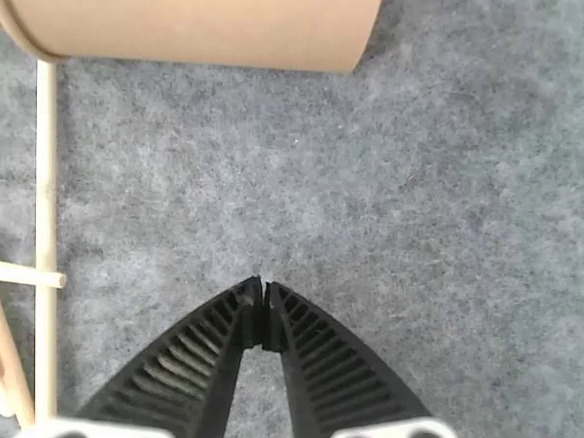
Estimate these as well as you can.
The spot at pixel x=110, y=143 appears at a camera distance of 14.8 cm.
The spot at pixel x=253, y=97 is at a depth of 14.9 cm.
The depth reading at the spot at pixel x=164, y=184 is 14.6 cm.
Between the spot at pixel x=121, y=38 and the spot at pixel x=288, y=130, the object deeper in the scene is the spot at pixel x=288, y=130.
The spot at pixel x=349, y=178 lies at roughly 14.3 cm from the camera.
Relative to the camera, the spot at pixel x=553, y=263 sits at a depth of 13.7 cm.
